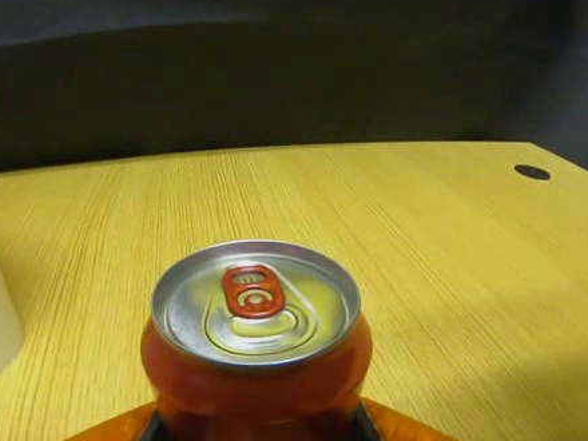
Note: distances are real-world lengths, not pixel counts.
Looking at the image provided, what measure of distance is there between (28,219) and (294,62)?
1.143 ft

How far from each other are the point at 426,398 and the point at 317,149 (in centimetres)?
40.4

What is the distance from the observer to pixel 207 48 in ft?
1.39

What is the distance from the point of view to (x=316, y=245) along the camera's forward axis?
1.110 feet

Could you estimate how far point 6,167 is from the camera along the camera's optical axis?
1.448ft

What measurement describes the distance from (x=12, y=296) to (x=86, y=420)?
144 mm

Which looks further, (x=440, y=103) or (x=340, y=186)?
(x=440, y=103)

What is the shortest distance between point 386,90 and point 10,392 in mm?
536

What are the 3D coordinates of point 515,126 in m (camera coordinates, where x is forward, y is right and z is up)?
(0.588, 0.344, 0.168)

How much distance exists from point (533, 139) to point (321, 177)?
40.1 centimetres

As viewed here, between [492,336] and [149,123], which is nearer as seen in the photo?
[492,336]

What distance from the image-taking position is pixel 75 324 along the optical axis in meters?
0.24

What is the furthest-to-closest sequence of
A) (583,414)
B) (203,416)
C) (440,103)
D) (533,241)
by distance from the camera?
(440,103)
(533,241)
(583,414)
(203,416)

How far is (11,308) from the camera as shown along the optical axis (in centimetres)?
20.7

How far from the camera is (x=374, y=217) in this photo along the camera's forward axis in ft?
1.26

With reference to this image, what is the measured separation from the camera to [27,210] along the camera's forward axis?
380 mm

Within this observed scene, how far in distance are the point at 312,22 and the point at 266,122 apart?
0.495 feet

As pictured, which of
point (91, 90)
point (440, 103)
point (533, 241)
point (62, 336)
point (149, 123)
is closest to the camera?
point (62, 336)

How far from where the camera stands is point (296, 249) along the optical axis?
123 millimetres

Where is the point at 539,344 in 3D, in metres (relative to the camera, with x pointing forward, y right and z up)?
(0.225, 0.154, -0.085)

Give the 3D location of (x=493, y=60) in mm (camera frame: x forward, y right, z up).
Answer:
(516, 282, 255)

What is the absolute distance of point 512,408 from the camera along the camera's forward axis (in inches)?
7.25
